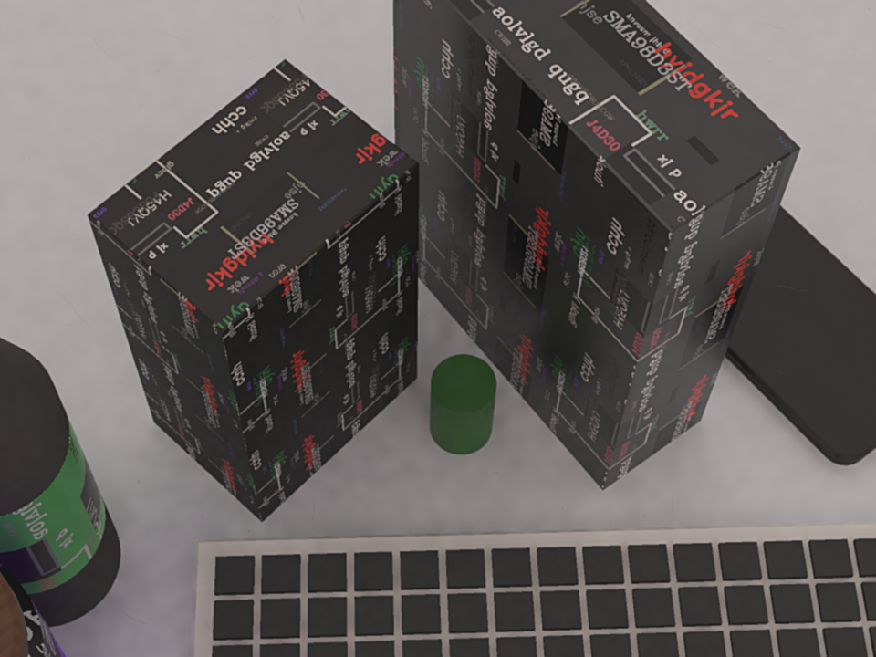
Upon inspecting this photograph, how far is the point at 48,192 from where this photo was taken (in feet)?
2.476

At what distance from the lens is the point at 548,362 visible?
2.143 ft

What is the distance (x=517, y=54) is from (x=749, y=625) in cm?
25.8

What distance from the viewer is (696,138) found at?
521 mm

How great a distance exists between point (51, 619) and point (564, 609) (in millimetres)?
209

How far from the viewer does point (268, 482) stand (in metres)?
0.648

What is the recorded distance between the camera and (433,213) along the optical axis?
26.43 inches

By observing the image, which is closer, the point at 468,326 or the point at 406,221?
the point at 406,221

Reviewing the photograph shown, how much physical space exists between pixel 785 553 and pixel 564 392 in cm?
11.3

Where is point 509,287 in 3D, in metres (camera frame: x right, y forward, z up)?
(0.029, 0.645, 0.017)

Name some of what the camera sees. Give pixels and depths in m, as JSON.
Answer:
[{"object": "box", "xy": [586, 207], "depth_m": 0.545}]

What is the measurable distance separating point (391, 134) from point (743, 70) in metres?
0.184

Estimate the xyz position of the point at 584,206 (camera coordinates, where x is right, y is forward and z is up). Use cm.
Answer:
(5.1, 54.5, 4.2)

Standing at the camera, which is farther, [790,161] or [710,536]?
[710,536]

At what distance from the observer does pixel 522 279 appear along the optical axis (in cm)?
62.8

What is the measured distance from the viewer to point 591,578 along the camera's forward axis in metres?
0.644

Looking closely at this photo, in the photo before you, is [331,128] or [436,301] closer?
[331,128]

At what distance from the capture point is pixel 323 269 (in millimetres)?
557
